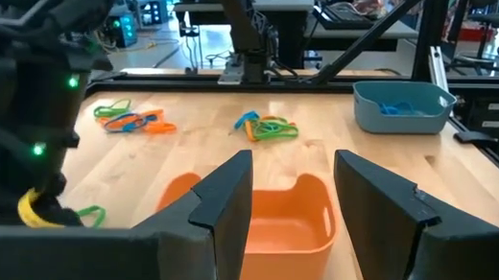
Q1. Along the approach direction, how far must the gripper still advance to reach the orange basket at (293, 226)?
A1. Along the tool axis, the orange basket at (293, 226) sits beyond the tool tip by 16.8 centimetres.

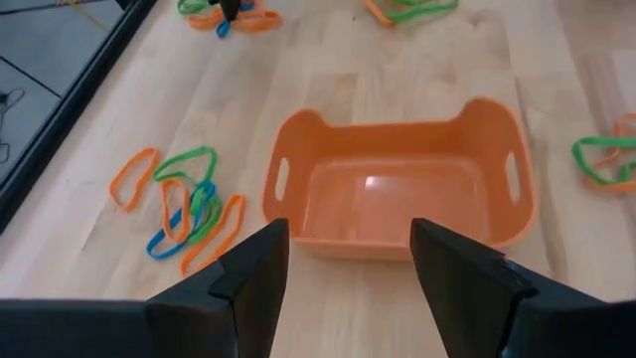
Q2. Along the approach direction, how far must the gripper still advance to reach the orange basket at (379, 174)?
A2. Along the tool axis, the orange basket at (379, 174) sits beyond the tool tip by 14.7 centimetres.

